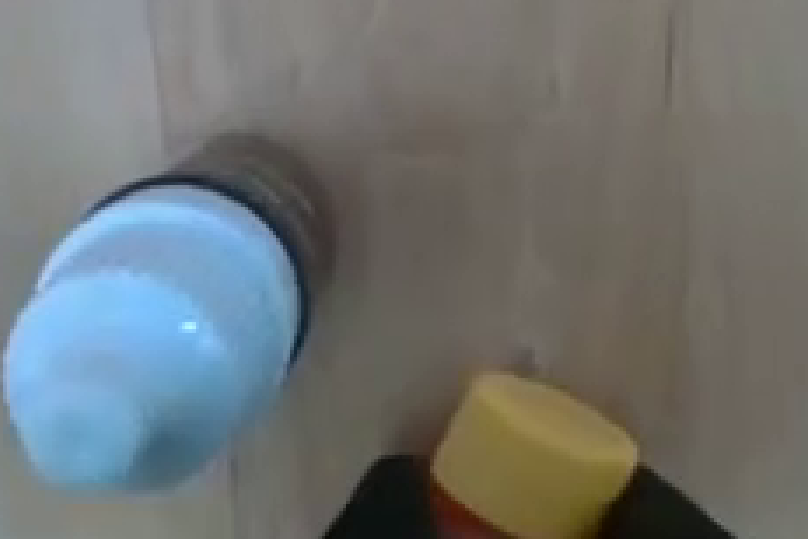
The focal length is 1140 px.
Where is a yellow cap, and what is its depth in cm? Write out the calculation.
Location: (529, 456)
Opposite edges: (451, 421), (611, 500)
Size in pixels = √((611 − 451)² + (500 − 421)²) = 178 px
True size ≈ 1.4 cm
Depth = focal length × true size ÷ size in pixels = 1140 × 1.4 ÷ 178 = 9.0 cm
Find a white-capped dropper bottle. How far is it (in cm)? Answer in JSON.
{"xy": [187, 383], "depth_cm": 6.7}
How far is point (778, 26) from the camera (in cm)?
8.9
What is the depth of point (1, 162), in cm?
9.3
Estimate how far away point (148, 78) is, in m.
0.091
